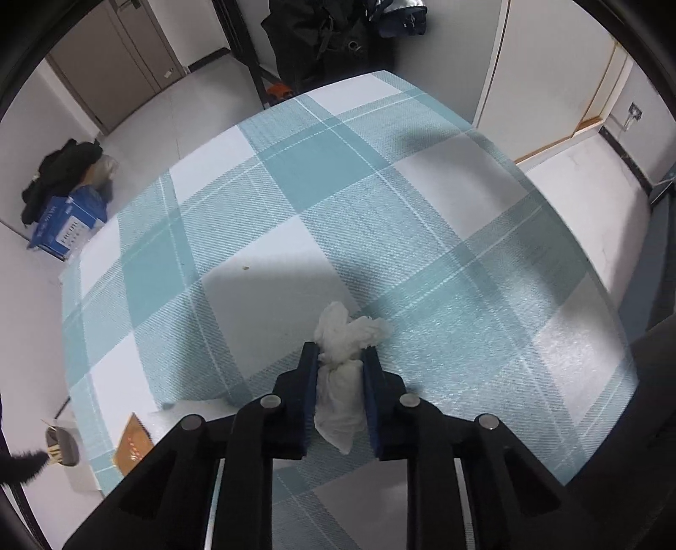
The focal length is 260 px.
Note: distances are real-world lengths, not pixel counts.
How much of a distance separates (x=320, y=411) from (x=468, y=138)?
0.22 meters

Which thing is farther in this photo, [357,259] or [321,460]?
[357,259]

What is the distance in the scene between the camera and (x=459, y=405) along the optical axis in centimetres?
11.8

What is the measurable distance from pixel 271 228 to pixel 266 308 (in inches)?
2.08

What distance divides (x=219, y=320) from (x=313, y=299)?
0.06 meters

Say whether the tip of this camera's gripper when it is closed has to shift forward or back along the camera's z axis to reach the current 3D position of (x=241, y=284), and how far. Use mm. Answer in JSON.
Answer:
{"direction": "forward", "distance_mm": 22}

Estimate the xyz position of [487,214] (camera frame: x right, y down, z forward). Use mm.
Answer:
(100, -49, 146)

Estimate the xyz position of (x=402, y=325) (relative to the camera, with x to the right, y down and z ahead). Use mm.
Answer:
(35, 19, 135)

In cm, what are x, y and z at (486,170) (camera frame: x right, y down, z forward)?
(11.1, -8.8, 15.6)

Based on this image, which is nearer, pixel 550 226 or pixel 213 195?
pixel 550 226

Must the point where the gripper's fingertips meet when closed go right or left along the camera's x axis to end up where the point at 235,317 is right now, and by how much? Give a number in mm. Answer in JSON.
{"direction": "left", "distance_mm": 60}

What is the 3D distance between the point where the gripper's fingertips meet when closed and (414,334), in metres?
0.04

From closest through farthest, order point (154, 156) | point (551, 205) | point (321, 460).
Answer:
1. point (321, 460)
2. point (551, 205)
3. point (154, 156)

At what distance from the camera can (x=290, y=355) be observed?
137 millimetres

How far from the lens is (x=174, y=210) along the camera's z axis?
17.8cm

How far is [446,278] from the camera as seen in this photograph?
13.9 cm

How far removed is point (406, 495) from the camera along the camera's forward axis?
0.11m

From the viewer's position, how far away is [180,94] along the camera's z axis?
44.22 inches

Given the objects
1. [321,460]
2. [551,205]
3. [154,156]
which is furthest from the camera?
[154,156]

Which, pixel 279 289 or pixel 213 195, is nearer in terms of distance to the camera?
pixel 279 289

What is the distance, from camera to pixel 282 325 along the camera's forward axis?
142 mm

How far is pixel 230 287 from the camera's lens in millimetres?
152

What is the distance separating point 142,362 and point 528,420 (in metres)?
0.26

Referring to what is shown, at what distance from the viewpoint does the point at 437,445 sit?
59mm

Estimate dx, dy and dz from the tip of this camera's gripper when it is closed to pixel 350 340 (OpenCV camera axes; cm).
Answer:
(0.7, -1.1, -1.3)

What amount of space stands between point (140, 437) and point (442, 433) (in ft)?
0.63

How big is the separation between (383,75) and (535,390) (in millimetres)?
310
